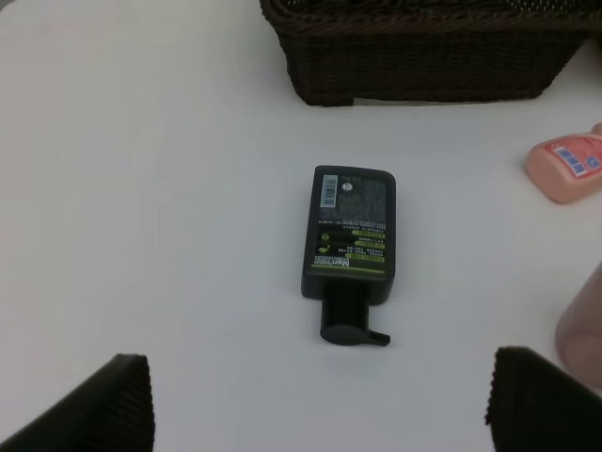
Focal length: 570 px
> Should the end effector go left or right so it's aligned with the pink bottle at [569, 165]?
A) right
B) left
A) right
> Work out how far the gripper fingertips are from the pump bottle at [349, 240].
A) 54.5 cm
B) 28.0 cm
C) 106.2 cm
B) 28.0 cm
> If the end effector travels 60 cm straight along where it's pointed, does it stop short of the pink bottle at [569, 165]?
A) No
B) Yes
A) No
